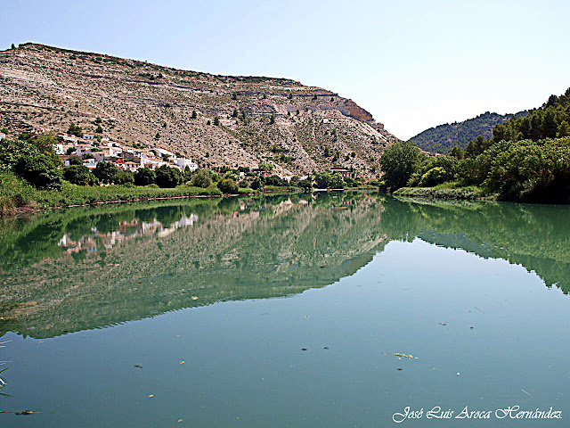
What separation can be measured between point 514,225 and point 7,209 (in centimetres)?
3476

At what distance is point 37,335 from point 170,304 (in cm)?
257

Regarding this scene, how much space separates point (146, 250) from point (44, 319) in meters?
8.17

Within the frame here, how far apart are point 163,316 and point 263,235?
500 inches

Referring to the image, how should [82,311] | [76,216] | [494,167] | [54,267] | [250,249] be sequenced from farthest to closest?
1. [494,167]
2. [76,216]
3. [250,249]
4. [54,267]
5. [82,311]

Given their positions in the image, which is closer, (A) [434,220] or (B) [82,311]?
(B) [82,311]

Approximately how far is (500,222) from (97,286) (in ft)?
71.6

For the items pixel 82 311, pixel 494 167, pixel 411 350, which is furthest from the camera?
pixel 494 167

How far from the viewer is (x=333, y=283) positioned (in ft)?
35.7

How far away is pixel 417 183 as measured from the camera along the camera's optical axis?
6238cm

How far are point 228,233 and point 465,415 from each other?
18.0m

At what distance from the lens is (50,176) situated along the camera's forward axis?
39094 mm

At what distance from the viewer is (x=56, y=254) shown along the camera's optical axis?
15516 mm

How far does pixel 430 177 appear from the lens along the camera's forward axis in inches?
2275

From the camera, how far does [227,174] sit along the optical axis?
7950cm

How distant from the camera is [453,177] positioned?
54.6 meters

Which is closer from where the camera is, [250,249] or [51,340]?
[51,340]

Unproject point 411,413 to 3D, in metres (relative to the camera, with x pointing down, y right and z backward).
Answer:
(2.31, 1.46, -4.71)

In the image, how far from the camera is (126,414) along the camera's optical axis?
4.77 m

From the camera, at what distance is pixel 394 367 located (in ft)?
18.9

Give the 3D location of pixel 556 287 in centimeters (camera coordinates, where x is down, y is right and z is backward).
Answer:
(181, 670, -1000)

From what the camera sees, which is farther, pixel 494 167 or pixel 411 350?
pixel 494 167

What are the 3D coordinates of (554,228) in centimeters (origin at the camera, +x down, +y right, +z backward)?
(74, 1348, -2027)
